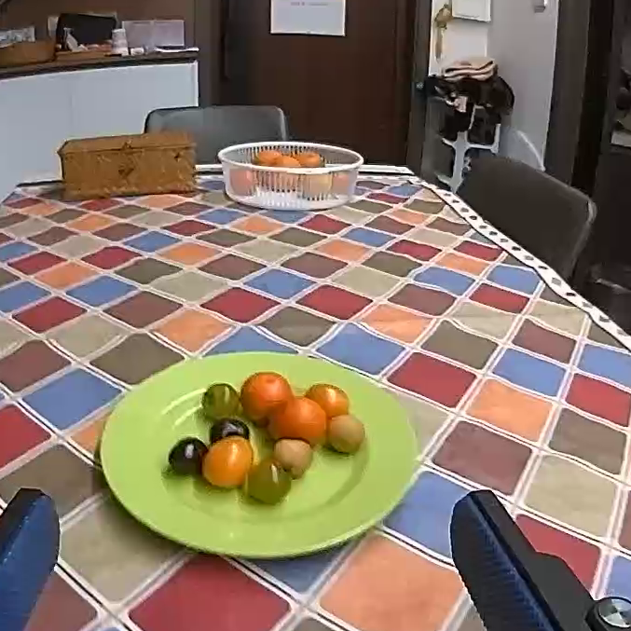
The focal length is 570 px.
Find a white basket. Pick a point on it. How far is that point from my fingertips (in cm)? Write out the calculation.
Where the fingertips would meet: pixel (254, 492), depth ≈ 13.1 cm
White basket: pixel (325, 186), depth ≈ 94.8 cm
Forward = object depth - fingertip depth = 94.8 - 13.1 = 81.7 cm
Right of the fingertips ≈ 12.1 cm
Down from the fingertips ≈ -30.1 cm
Distance = √(forward² + right² + down²) = √(81.7² + 12.1² + (-30.1)²) = 87.9 cm
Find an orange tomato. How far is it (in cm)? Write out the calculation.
Location: (299, 418)
Opposite edges: (271, 415), (327, 424)
Apparent span = √((327 - 271)² + (424 - 415)²) = 57 px
True span ≈ 4.0 cm
Depth = focal length · true span / apparent span = 570 · 4.0 / 57 = 40.0 cm
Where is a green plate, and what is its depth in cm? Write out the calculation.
Location: (346, 493)
Opposite edges: (100, 455), (417, 455)
Apparent span = 417 - 100 = 317 px
True span ≈ 21.8 cm
Depth = focal length · true span / apparent span = 570 · 21.8 / 317 = 39.2 cm
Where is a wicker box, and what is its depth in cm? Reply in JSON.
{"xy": [118, 165], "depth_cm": 100.3}
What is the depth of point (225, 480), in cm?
36.1
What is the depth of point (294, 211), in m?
0.948
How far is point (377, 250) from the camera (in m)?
0.782
